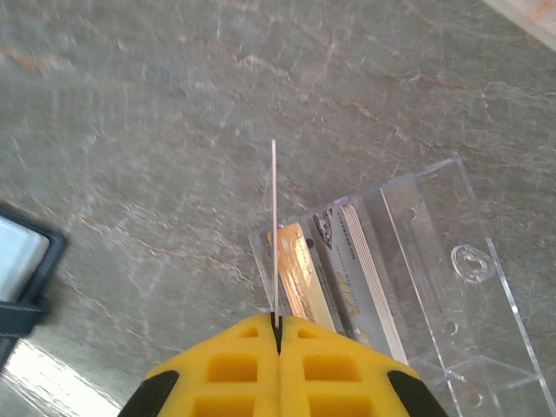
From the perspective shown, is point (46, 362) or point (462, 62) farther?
point (462, 62)

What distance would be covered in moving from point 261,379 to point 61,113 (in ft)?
0.832

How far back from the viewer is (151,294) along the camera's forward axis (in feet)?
0.755

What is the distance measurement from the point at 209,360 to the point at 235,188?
0.179 meters

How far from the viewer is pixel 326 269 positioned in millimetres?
189

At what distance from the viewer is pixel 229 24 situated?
0.253 m

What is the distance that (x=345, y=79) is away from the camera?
0.254m

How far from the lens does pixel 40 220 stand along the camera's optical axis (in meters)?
0.230

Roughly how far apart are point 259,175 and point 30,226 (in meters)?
0.160

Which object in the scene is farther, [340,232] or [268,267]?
[268,267]

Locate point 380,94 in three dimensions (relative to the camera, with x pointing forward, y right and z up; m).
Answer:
(0.255, 0.074, 0.084)

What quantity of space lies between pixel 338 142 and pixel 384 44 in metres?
0.087

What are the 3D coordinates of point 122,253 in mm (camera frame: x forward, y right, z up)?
(232, -109, -33)

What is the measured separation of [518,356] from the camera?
23.8 centimetres

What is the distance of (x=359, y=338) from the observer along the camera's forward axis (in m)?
0.178

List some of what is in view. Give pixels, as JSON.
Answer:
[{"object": "clear box", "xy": [469, 261]}]

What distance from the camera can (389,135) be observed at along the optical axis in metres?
0.252

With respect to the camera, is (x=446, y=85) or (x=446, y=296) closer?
(x=446, y=296)
